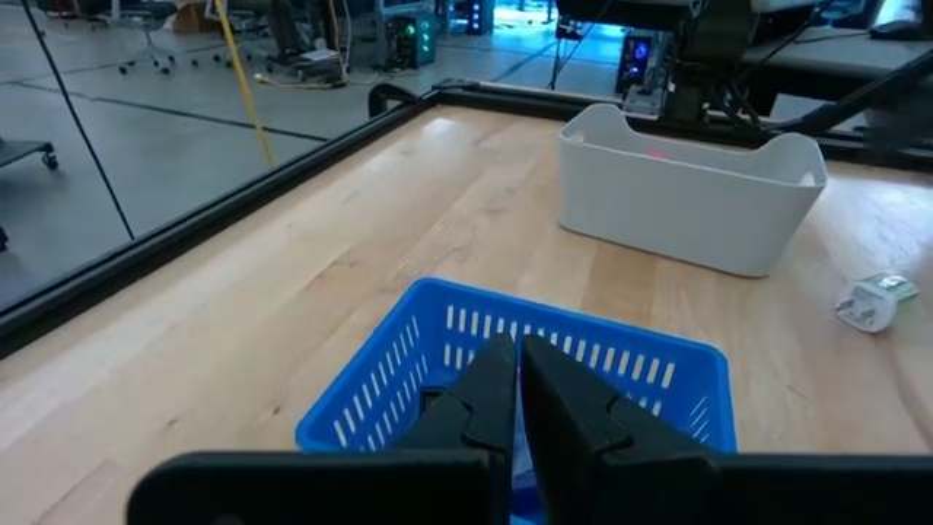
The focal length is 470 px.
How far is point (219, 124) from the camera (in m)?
3.009
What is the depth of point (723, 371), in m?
0.208
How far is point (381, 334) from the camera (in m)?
0.227
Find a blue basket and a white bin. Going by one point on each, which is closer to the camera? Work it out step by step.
Blue basket: pixel (668, 371), depth ≈ 24.2 cm
White bin: pixel (704, 204), depth ≈ 35.7 cm
Comparison: 24.2 < 35.7
Answer: blue basket
